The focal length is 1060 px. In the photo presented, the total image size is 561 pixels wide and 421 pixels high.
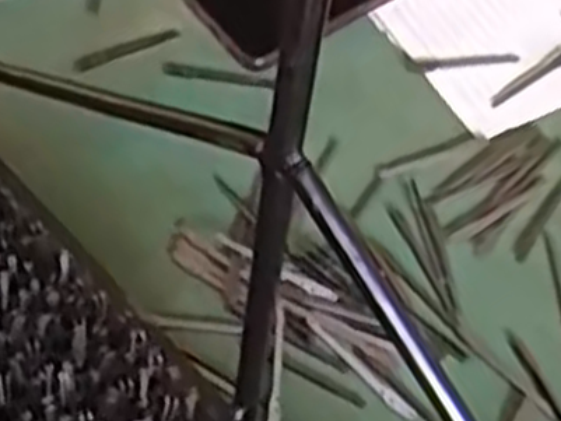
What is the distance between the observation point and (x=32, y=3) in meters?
0.633

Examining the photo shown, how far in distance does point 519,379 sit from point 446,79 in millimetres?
192

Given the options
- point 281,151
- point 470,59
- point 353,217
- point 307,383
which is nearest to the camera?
point 281,151

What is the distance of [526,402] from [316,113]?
0.198 metres

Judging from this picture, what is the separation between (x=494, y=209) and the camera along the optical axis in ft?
1.872

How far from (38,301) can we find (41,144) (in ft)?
0.686

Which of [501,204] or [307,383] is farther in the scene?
[501,204]

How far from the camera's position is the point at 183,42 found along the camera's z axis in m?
0.629

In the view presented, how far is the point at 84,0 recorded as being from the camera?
640mm

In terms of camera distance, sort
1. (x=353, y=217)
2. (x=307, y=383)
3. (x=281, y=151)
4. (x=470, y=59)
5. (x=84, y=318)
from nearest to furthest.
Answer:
(x=281, y=151)
(x=84, y=318)
(x=307, y=383)
(x=353, y=217)
(x=470, y=59)

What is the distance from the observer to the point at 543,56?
64.1cm

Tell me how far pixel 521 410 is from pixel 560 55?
23.9cm

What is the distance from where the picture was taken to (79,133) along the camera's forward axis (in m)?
0.599

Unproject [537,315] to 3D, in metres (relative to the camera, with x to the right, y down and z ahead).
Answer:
(0.128, 0.052, 0.535)

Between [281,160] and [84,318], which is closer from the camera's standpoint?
[281,160]

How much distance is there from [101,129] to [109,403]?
239 mm

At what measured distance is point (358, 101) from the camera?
0.612 meters

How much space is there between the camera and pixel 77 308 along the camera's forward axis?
1.366ft

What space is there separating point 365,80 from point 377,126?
34 mm

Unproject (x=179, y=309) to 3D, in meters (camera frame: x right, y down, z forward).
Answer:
(-0.049, 0.048, 0.512)

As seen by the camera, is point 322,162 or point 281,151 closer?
point 281,151

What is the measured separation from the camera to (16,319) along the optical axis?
0.412 metres

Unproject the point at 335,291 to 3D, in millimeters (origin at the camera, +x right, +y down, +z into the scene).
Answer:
(27, 40, 525)
